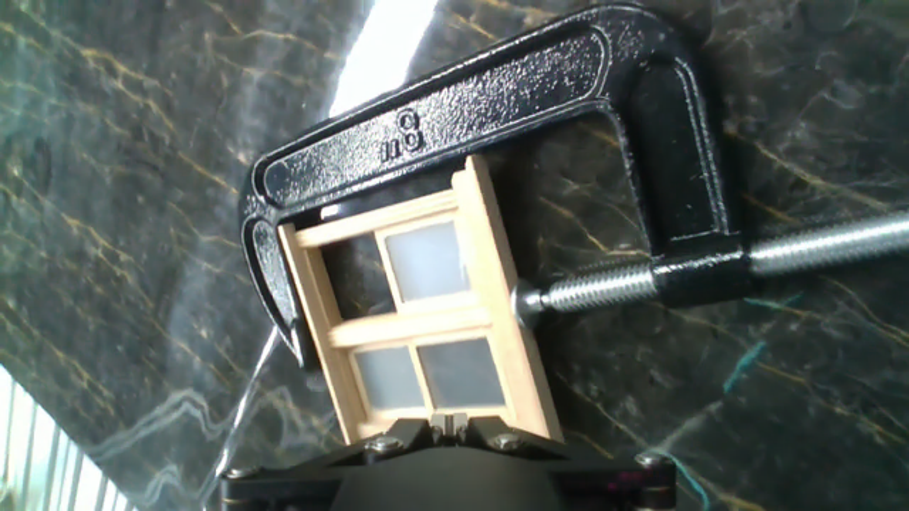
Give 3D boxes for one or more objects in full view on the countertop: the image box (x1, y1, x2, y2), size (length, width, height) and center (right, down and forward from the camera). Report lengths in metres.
1. black metal C-clamp: [240, 4, 750, 341], [0.292, 0.126, 0.023], [-0.014, -0.029, 0.333] m

